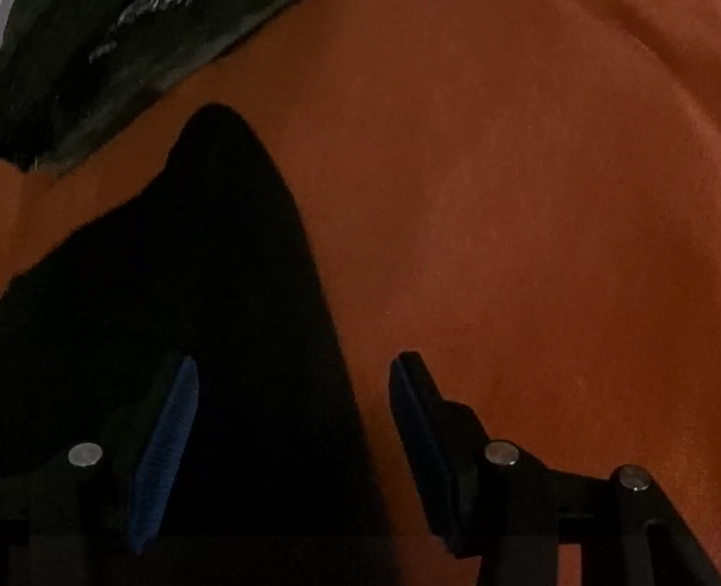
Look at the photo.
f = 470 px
**Question:** How much is the distance from the spot at pixel x=523, y=260 to the orange cover seen at x=561, y=184? Reply in plain English.
**Answer:** Around 41 mm.

**Question:** what is distance between the spot at pixel x=521, y=263 and the spot at pixel x=582, y=507
Reply in plain English.
**Answer:** Approximately 131 mm.

**Question:** I need to know: is the spot at pixel x=576, y=428 nearer the camera than the orange cover seen at x=561, y=184 is? Write 1 for yes and 0 for no.
**Answer:** 1

**Question:** How much more distant than the spot at pixel x=582, y=507 is the spot at pixel x=521, y=263? Reply in plain English.
**Answer:** 118 mm farther.

**Question:** Please determine how far apart the spot at pixel x=629, y=354 and the spot at pixel x=576, y=428 are. Reply in plain English.
**Answer:** Roughly 35 mm in a straight line.

**Question:** Please tell me the depth of the spot at pixel x=326, y=272 as seen from the camera. Reply in plain English.
**Answer:** Estimated at 227 mm.

**Question:** is the spot at pixel x=523, y=260 behind the spot at pixel x=629, y=354 depth-wise
Write 1 for yes and 0 for no.
**Answer:** 1

